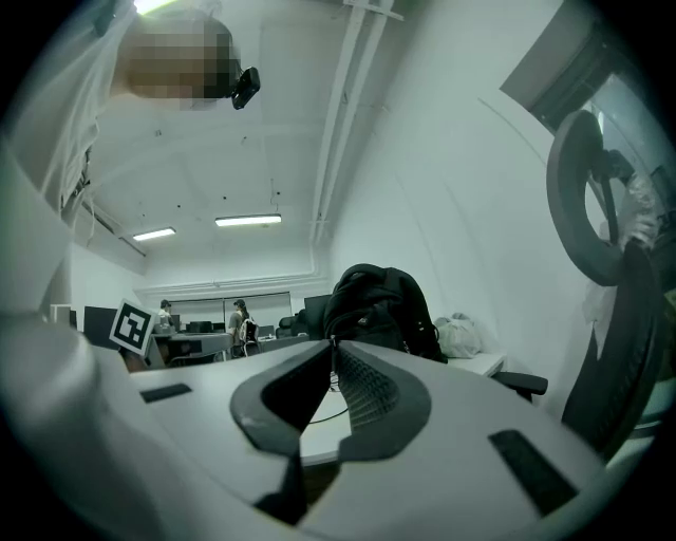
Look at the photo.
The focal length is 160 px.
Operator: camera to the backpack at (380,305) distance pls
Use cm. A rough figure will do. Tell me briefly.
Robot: In this image, the depth of the backpack at (380,305) is roughly 42 cm.
